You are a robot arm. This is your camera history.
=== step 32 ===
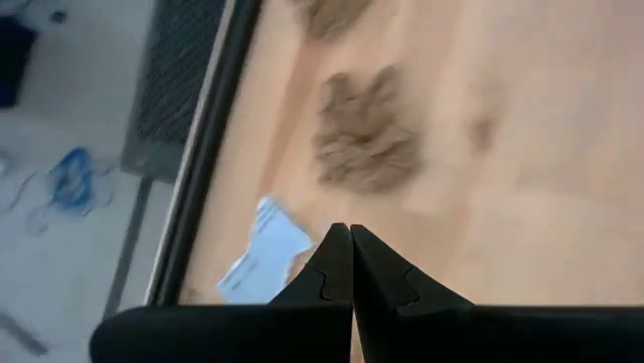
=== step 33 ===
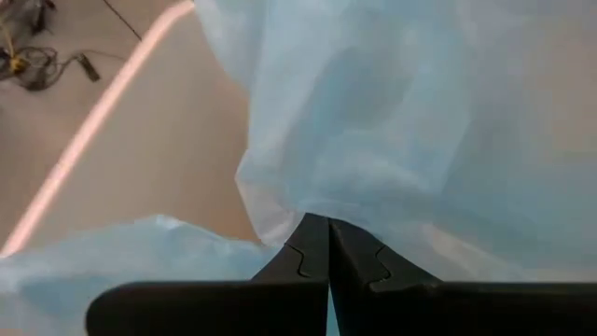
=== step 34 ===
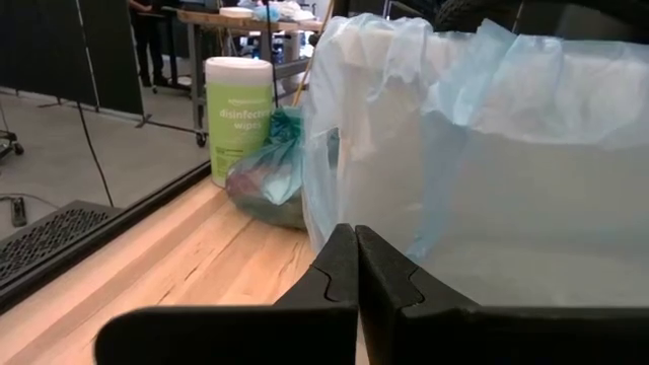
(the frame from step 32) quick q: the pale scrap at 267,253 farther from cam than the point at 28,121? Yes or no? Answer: no
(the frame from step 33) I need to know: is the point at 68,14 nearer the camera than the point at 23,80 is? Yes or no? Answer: no
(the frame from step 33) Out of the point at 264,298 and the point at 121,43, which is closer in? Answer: The closer one is the point at 264,298.
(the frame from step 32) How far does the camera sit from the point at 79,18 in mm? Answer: Estimated at 1648 millimetres.
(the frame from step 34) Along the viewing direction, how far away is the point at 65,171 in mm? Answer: 2186 millimetres from the camera.
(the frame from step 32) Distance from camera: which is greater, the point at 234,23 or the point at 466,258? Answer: Farther: the point at 234,23
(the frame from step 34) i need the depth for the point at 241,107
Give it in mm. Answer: I'd say 527 millimetres.
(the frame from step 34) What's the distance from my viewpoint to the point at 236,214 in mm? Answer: Roughly 527 millimetres.
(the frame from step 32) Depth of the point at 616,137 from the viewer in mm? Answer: Close to 209 millimetres.
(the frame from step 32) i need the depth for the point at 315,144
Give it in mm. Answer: It's roughly 278 millimetres from the lens.
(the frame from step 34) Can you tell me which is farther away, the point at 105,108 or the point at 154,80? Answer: Farther: the point at 154,80
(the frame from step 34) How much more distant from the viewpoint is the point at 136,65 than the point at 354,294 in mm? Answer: By about 2844 millimetres.
